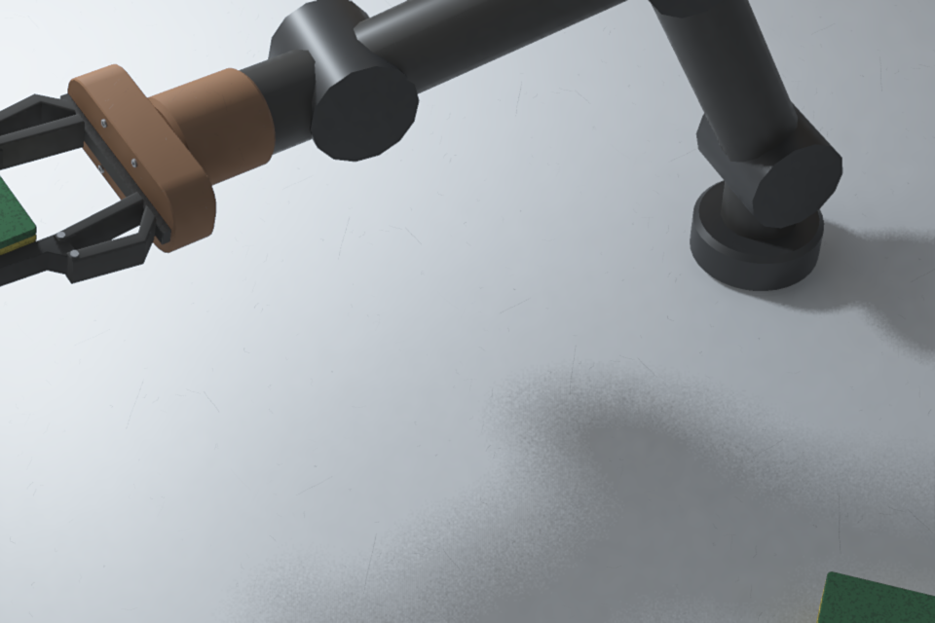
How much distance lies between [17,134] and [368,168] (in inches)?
15.48

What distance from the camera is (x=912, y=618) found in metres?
1.028

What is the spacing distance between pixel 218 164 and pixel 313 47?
10.3 centimetres

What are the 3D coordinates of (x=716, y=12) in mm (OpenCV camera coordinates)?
(153, -184, 1078)

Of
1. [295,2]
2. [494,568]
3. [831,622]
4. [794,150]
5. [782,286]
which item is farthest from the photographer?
[295,2]

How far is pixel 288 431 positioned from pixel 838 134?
0.515 meters

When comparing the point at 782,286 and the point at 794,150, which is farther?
the point at 782,286

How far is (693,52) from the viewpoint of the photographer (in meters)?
1.107

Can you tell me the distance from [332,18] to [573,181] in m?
0.314

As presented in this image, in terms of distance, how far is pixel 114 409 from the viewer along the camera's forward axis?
119.0cm

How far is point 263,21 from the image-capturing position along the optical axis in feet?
4.912

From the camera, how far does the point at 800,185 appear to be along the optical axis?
1.207 meters

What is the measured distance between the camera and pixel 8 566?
1099 mm

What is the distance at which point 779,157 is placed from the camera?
118.2cm

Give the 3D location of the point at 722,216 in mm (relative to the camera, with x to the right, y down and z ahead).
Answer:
(184, -69, 1271)

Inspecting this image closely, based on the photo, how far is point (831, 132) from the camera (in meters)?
1.393

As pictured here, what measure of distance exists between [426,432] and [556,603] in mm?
160

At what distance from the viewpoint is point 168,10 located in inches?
59.42

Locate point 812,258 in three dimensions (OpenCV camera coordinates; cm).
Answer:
(24.8, -3.8, 126.5)

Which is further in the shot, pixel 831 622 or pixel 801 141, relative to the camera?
pixel 801 141

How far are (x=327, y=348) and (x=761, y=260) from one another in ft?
1.022

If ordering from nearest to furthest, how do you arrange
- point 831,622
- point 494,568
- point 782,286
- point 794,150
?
point 831,622 < point 494,568 < point 794,150 < point 782,286
